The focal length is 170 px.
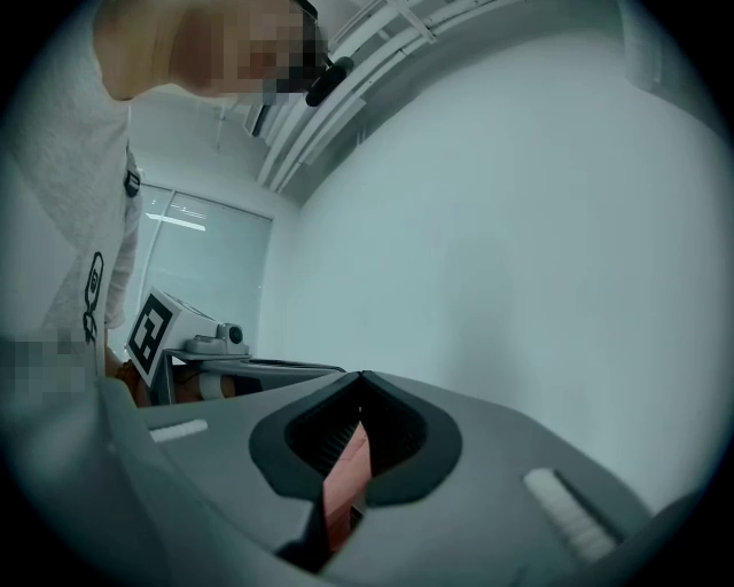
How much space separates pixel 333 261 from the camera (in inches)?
44.40

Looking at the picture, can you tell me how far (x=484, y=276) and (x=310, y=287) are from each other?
3.844 ft

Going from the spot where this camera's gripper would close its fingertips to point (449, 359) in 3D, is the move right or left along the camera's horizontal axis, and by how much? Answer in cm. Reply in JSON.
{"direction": "right", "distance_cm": 28.1}

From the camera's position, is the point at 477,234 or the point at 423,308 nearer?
the point at 477,234

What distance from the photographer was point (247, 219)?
1515 millimetres

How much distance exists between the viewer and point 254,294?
153.2 cm

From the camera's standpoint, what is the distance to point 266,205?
1.658m

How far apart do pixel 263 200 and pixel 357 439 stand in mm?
2214

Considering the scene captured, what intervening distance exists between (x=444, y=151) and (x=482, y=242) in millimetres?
471

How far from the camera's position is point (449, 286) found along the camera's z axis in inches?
21.90

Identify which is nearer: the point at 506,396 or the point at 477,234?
the point at 506,396

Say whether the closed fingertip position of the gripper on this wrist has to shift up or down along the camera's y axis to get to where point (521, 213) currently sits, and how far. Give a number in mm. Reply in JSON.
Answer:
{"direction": "up", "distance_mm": 284}

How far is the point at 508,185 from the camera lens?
16.48 inches

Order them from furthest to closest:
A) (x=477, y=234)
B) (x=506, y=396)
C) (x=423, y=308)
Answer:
(x=423, y=308) > (x=477, y=234) > (x=506, y=396)

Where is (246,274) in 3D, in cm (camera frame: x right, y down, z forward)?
(-117.0, -15.2, 149.2)

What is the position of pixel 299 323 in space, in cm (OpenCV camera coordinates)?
(-55.3, 28.2, 138.3)

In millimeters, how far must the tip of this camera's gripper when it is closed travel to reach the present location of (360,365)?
777

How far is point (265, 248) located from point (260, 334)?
0.880 meters

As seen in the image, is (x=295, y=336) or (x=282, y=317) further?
(x=282, y=317)

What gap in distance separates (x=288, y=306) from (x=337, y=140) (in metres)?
1.784

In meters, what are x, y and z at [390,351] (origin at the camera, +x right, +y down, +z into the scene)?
(0.103, 0.257, 0.700)

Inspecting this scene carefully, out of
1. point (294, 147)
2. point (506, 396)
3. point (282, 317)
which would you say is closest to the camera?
point (506, 396)

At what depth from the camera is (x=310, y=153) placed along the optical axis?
1288mm

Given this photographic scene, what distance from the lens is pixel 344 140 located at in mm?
1368

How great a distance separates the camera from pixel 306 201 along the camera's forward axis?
1.774 m

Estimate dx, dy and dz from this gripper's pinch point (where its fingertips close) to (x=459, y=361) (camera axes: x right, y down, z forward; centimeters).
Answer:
(30.5, 17.6, 38.6)

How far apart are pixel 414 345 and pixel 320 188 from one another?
165.6 centimetres
